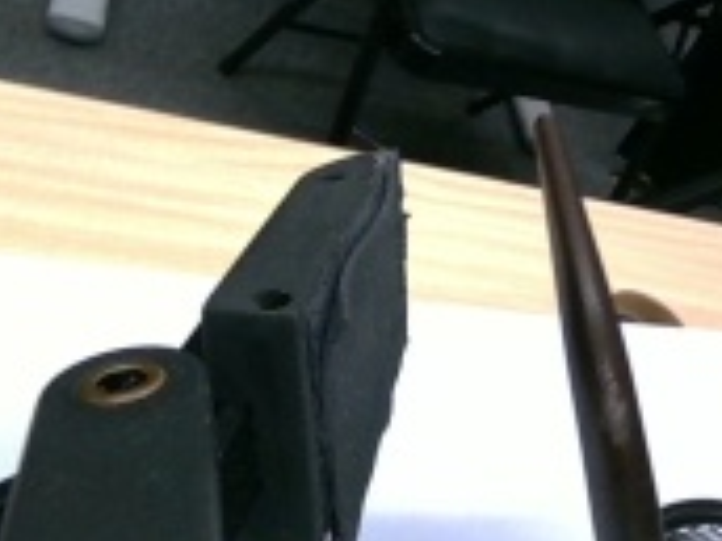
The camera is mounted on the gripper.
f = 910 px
* **closer to camera (point 531,182 vs point 190,241):** point 190,241
* **point 333,492 z distance from camera:** 86 millimeters
* **less depth (point 719,480 vs point 417,98):** point 719,480
* **spatial distance point 308,505 to point 417,98:** 1472 millimeters
* **point 308,505 depth value:** 83 millimeters
* **point 258,207 distance from viewpoint:** 365 millimeters
